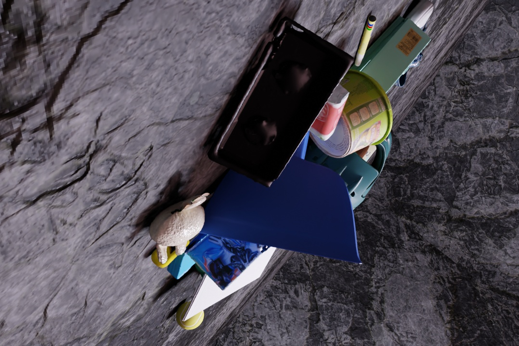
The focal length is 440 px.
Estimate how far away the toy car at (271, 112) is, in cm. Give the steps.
Edges: (319, 36), (242, 174)
True size ~ 19.1 cm
Apparent size = sqrt((319 - 242)**2 + (174 - 36)**2) = 158 px
Distance = focal length * true size / apparent size = 440 * 19.1 / 158 = 53.2 cm
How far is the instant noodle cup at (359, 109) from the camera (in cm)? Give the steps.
Edges: (376, 81), (328, 155)
True size ~ 15.6 cm
Apparent size = sqrt((376 - 328)**2 + (155 - 81)**2) = 88 px
Distance = focal length * true size / apparent size = 440 * 15.6 / 88 = 78.0 cm
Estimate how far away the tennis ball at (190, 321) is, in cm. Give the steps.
Edges: (177, 308), (200, 324)
True size ~ 6.6 cm
Apparent size = sqrt((200 - 177)**2 + (324 - 308)**2) = 28 px
Distance = focal length * true size / apparent size = 440 * 6.6 / 28 = 103.7 cm
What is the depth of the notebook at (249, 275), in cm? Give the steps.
Edges: (182, 319), (276, 248)
True size ~ 24.4 cm
Apparent size = sqrt((276 - 182)**2 + (319 - 248)**2) = 118 px
Distance = focal length * true size / apparent size = 440 * 24.4 / 118 = 91.0 cm
